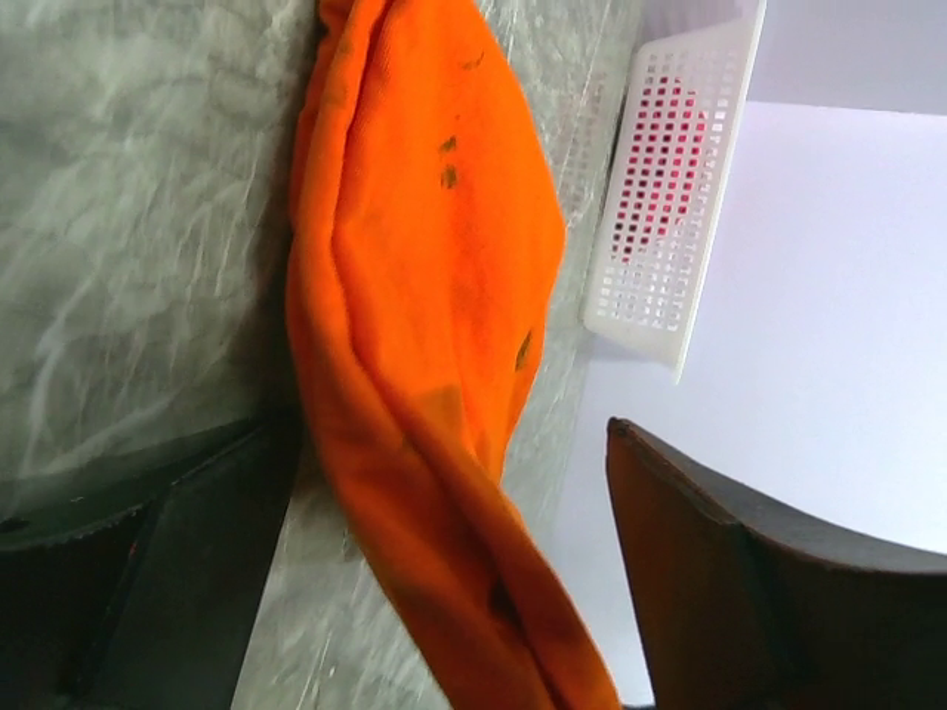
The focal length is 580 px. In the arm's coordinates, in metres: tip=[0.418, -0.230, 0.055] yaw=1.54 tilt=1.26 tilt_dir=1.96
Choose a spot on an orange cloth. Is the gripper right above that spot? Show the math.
Orange cloth: at (429, 221)
Going straight down, the gripper lands at: (312, 398)
Error right in the image ~ 0.021 m
Error up in the image ~ 0.047 m
Image right, in the arm's axes = (cos(yaw), sin(yaw)) = (cos(1.54), sin(1.54)) = (0.031, 1.000)
Image up, in the arm's axes = (-sin(yaw), cos(yaw)) = (-1.000, 0.031)
Move = error right * image right + error up * image up = 0.021 * (0.031, 1.000) + 0.047 * (-1.000, 0.031) = (-0.046, 0.022) m
Goal = tip + move = (0.418, -0.230) + (-0.046, 0.022) = (0.372, -0.208) m
Length of the move = sqrt((-0.046)**2 + 0.022**2) = 0.051 m
Lined up (within 0.02 m)? 0.051 >= 0.02, so no
